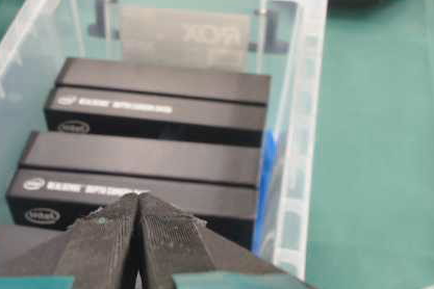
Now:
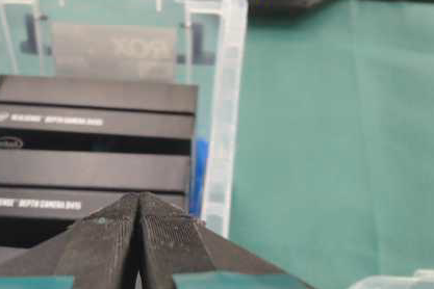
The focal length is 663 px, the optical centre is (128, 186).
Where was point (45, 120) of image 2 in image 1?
[112, 105]
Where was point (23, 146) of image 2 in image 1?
[90, 130]
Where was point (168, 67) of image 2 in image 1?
[239, 55]
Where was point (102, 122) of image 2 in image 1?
[170, 109]
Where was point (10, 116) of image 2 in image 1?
[78, 100]
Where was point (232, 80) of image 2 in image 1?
[311, 71]
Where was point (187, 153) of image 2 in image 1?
[258, 145]
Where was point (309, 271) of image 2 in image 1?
[376, 272]
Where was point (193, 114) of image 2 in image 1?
[264, 105]
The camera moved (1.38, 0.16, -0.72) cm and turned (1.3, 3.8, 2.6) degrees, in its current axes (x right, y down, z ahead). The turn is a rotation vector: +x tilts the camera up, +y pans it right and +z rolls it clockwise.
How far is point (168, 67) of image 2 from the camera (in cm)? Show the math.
Match in image 1: (239, 55)
Lens distortion: small
Without the rotation = (239, 55) rotated by (-1.3, -3.8, -2.6) degrees = (188, 68)
Shift in x = 188 - 168 = 20 px
Pixels from centre = 188 - 128 = 60 px
Depth = (focal length * move right - pixels from centre * move ahead) / shift = (663 * 1.38 - 60 * (-0.72)) / 20 = (914.94 - (-43.2)) / 20 = 958.14 / 20 = 47.9 cm
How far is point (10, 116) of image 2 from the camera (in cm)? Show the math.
Match in image 1: (78, 100)
Lens distortion: small
Without the rotation = (78, 100) rotated by (-1.3, -3.8, -2.6) degrees = (30, 118)
Shift in x = 30 - 10 = 20 px
Pixels from centre = 30 - 128 = -98 px
Depth = (focal length * move right - pixels from centre * move ahead) / shift = (663 * 1.38 - (-98) * (-0.72)) / 20 = (914.94 - 70.56) / 20 = 844.38 / 20 = 42.2 cm
